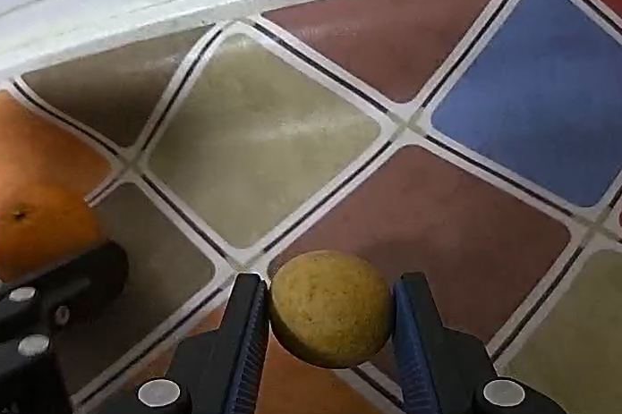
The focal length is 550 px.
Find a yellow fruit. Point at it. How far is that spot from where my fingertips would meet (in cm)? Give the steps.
Where the fingertips would meet: pixel (333, 292), depth ≈ 12.9 cm
Yellow fruit: pixel (330, 308), depth ≈ 10.8 cm
Ahead = object depth - fingertip depth = 10.8 - 12.9 = -2.1 cm
Right of the fingertips ≈ -0.1 cm
Down from the fingertips ≈ -0.3 cm
Distance = √(ahead² + right² + down²) = √((-2.1)² + (-0.1)² + (-0.3)²) = 2.1 cm
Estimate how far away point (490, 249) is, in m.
0.156
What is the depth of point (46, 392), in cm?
9.8
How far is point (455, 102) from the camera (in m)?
0.191
